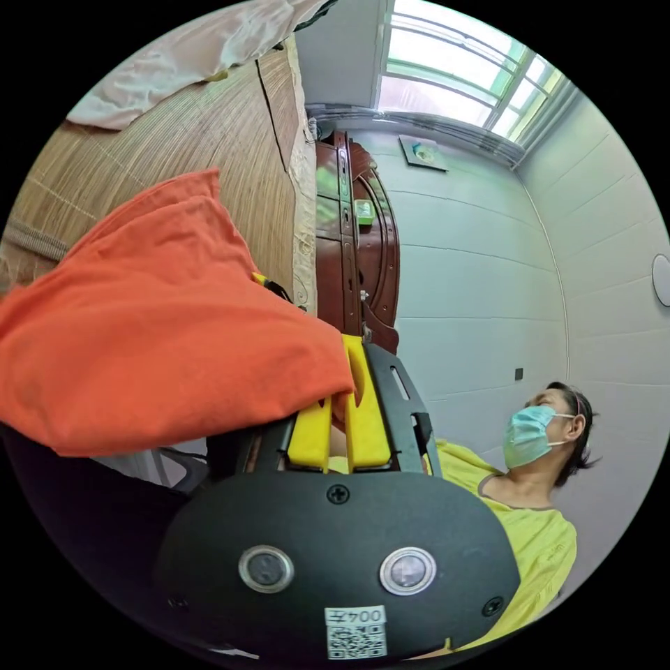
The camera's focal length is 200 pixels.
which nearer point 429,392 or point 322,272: Point 322,272
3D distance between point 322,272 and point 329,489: 106.5 centimetres
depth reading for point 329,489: 4.7 centimetres
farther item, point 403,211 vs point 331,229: Point 403,211
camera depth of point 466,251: 131.7 centimetres
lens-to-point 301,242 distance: 90.4 centimetres
